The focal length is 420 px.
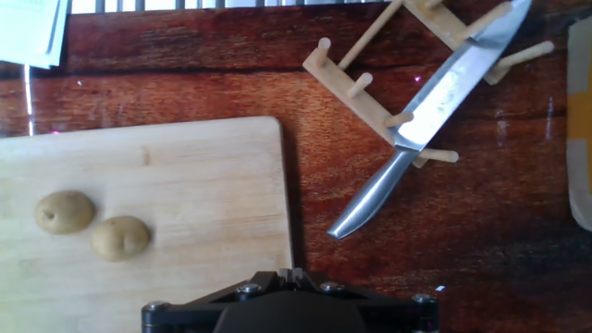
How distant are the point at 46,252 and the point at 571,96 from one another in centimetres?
53.6

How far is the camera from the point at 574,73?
0.41m

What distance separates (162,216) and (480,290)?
1.084 ft

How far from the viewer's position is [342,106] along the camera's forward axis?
16.77 inches

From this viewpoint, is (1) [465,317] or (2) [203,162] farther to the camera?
(1) [465,317]

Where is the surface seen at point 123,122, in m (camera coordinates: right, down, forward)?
(-0.176, -0.041, 0.423)

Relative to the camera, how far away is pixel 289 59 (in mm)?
423

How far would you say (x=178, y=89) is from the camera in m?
0.42

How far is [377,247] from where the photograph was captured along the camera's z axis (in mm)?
430

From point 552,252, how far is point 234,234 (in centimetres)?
32.6

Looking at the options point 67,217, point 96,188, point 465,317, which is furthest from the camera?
point 465,317

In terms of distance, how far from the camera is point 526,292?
433mm

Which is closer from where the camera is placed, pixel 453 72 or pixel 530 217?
pixel 453 72

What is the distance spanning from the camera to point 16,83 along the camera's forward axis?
42.0 cm

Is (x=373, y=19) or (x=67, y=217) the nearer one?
(x=67, y=217)

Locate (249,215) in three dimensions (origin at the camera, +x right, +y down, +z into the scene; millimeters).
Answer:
(-49, 51, 410)

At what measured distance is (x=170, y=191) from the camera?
1.336 ft

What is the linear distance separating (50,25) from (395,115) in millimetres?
355

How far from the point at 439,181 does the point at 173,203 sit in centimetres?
26.8

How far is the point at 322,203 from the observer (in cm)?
42.8

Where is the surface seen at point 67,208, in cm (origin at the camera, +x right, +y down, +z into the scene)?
(-21.0, 4.2, 38.3)

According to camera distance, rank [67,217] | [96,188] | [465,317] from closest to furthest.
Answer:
[67,217] < [96,188] < [465,317]

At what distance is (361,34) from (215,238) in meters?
0.25
